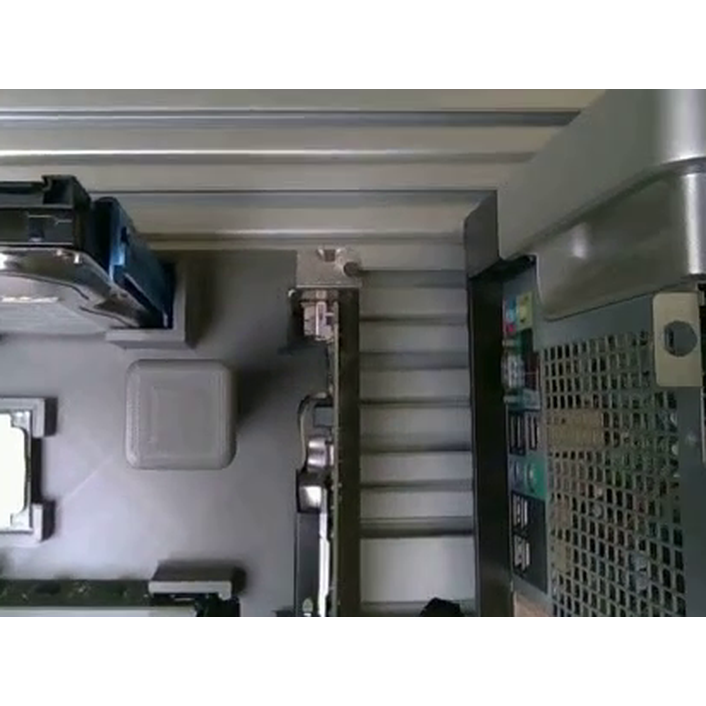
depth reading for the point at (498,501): 31.4 centimetres.
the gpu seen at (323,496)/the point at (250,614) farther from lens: The point at (250,614).
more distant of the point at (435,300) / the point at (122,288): The point at (435,300).
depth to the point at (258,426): 31.3 centimetres.
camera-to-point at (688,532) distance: 18.7 centimetres.
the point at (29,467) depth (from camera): 28.6 centimetres.
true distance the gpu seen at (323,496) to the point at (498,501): 10.8 centimetres.
